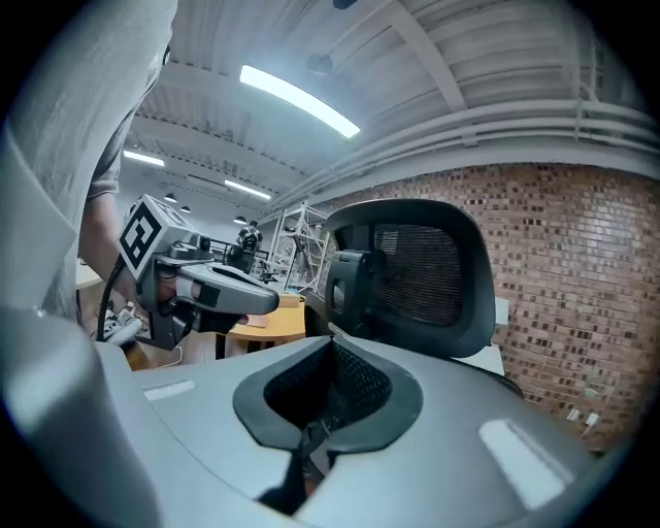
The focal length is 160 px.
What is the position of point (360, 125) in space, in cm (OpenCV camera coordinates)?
(38.3, -181.2, 165.5)

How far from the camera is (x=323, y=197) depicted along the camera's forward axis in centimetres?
328.7

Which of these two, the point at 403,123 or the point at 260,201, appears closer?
the point at 403,123

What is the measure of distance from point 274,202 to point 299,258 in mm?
4208

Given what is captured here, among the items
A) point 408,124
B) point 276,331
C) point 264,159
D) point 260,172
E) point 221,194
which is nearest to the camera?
point 276,331

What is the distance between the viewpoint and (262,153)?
8.767ft

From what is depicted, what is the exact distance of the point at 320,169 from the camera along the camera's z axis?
303.4 centimetres

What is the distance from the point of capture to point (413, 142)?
1.30 m

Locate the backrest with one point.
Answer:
[418,269]

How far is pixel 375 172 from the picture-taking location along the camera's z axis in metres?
2.17

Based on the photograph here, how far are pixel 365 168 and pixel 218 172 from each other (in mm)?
4460

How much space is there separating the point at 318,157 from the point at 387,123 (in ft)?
4.84

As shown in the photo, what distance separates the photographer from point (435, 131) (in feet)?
4.04

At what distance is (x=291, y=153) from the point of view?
2597 mm

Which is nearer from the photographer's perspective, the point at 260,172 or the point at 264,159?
the point at 264,159

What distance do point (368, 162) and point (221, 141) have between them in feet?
9.63

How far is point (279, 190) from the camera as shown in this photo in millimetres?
4630

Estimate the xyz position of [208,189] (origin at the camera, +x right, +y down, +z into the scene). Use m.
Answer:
(-4.622, -2.737, 4.655)
